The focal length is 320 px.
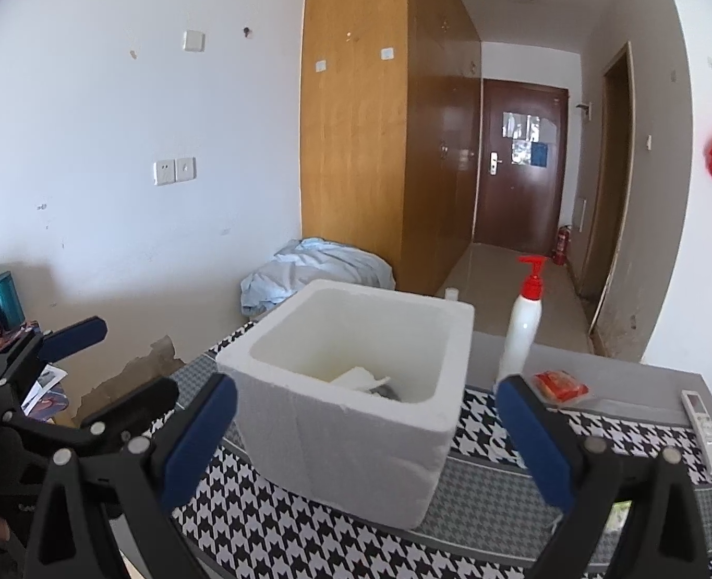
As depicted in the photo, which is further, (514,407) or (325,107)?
(325,107)

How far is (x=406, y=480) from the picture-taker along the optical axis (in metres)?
0.195

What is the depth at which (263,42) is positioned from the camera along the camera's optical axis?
1.104 meters

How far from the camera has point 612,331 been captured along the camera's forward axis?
141.2cm

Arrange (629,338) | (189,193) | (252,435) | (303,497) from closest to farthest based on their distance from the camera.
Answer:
(252,435) → (303,497) → (189,193) → (629,338)

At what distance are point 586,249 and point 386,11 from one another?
2432 mm

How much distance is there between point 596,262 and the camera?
213.4 cm

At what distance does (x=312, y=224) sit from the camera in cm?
171.0

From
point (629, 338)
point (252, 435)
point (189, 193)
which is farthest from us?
point (629, 338)

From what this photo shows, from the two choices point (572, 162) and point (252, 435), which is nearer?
point (252, 435)

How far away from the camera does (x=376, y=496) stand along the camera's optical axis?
217mm

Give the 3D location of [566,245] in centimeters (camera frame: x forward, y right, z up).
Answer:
(298.9, 234.9, 49.2)

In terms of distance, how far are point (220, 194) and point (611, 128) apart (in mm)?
2760

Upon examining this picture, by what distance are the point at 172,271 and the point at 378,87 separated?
1177mm

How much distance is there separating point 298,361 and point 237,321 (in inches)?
49.08

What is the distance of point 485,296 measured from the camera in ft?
7.838

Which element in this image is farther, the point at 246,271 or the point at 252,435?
the point at 246,271

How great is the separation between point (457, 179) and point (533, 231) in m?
1.547

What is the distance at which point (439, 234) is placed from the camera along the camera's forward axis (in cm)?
216.3

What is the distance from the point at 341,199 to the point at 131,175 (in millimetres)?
1005

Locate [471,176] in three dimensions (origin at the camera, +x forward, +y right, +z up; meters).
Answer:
(2.991, 1.179, 1.158)

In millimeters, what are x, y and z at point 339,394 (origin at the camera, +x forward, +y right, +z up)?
(194, -10, -66)

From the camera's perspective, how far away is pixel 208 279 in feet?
4.116
